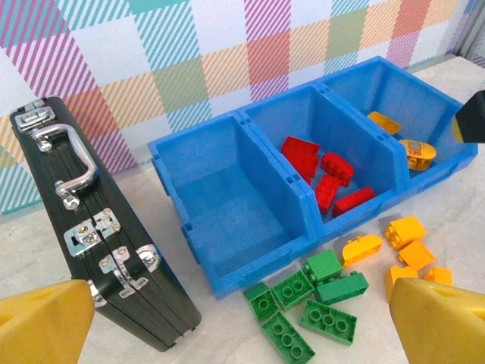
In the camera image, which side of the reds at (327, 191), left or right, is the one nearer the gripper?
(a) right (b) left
(b)
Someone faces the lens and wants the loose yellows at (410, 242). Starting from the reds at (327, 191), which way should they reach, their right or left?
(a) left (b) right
(a)
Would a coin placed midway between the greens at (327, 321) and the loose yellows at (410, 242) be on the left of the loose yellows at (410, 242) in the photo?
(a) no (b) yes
(b)
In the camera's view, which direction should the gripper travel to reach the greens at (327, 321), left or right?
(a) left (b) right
(b)
